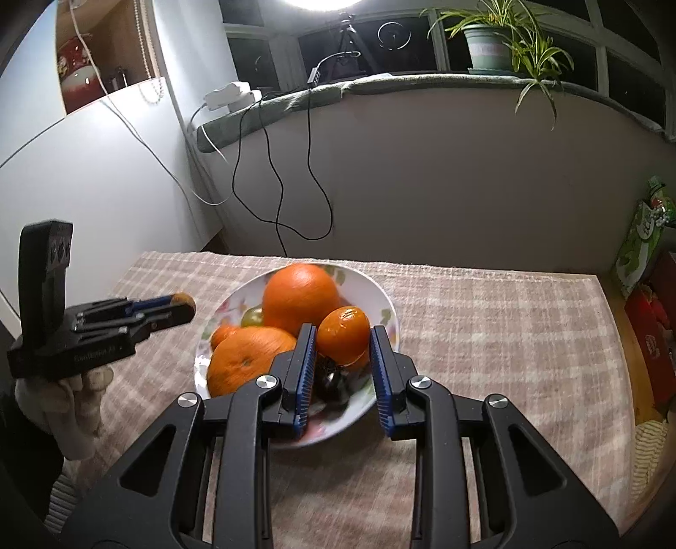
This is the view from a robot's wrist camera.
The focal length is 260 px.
distance from the surface at (x=258, y=128) to the surface at (x=329, y=168), in inches? A rough figure will do. Just the number.
7
distance from the surface at (x=380, y=384) to the surface at (x=425, y=77), in inches? A rough figure will do. Just the number.
19
distance from the surface at (x=240, y=145) to the surface at (x=524, y=371), in inches? A rough figure will do. Just the number.
26
What's the camera depth reading for the surface at (x=380, y=384), in inches? A rough figure will do. Just the number.
3
